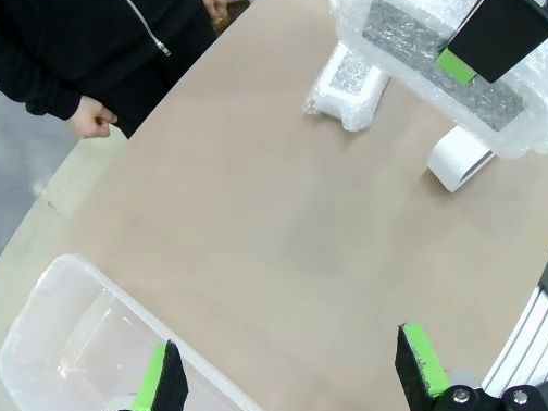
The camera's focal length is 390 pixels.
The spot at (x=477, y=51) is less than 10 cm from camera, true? No
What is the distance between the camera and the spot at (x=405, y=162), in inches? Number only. 19.4
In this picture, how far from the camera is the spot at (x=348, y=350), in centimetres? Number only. 42.9
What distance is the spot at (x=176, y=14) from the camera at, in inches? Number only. 25.0
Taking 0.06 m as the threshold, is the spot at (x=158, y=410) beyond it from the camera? Yes
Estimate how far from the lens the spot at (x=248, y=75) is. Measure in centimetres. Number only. 58.1
